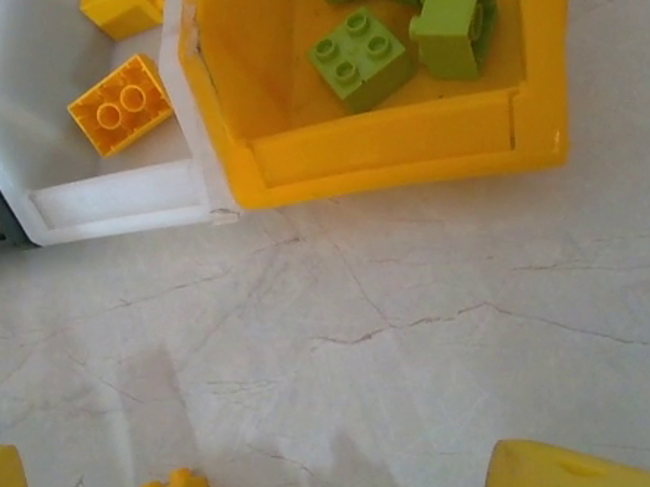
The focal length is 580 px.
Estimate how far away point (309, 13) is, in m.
0.28
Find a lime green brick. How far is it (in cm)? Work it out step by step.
Position in the image: (363, 62)
Endpoints: (335, 30), (391, 94)
Span in pixels = sqrt((391 - 335)^2 + (94 - 30)^2) = 85 px
Actual span ≈ 3.6 cm
Distance = focal length * actual span / span in pixels = 580 * 3.6 / 85 = 24.6 cm
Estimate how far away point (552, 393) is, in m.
0.19
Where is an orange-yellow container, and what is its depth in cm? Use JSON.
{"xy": [288, 143], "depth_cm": 21.4}
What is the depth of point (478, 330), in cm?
20.9
